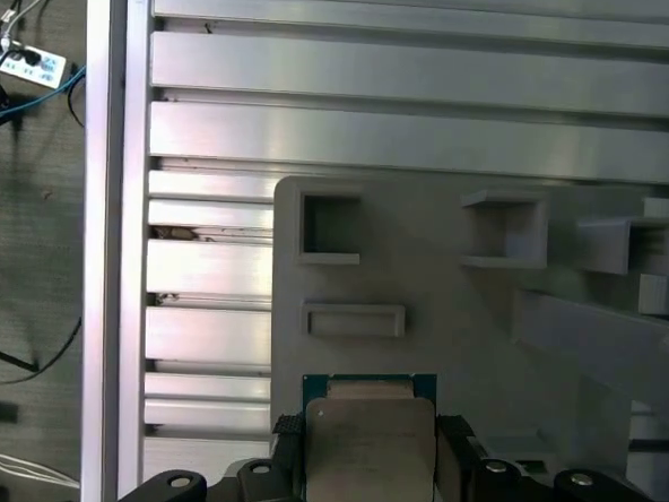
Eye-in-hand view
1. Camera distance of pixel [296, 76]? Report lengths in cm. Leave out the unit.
26
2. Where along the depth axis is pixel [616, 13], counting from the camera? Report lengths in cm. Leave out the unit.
26
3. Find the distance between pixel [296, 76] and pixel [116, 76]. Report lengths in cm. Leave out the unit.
10
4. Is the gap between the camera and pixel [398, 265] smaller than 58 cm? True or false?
True.
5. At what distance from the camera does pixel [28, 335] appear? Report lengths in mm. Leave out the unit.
1086
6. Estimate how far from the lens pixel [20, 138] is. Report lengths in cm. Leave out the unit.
107
